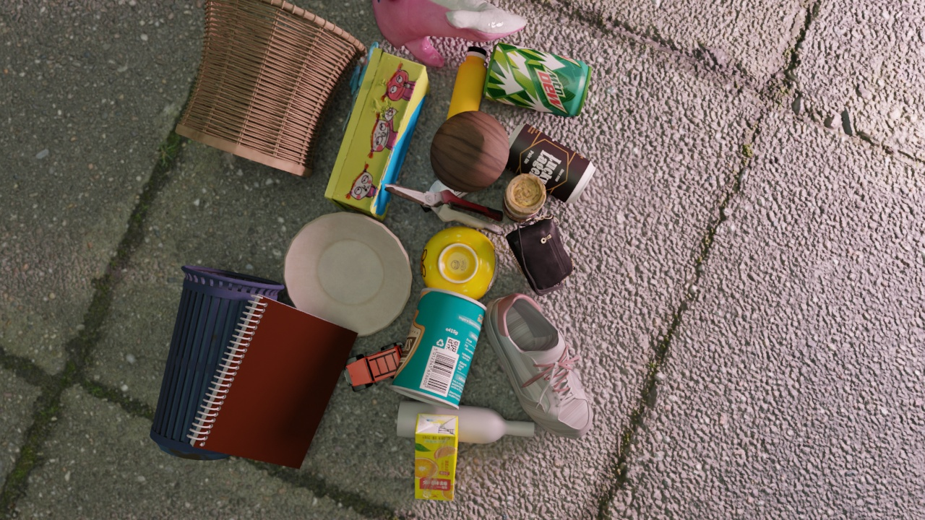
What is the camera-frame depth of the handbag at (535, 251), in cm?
95.7
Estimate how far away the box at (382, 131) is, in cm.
95.2
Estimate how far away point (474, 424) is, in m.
0.94
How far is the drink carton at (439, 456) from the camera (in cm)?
93.3
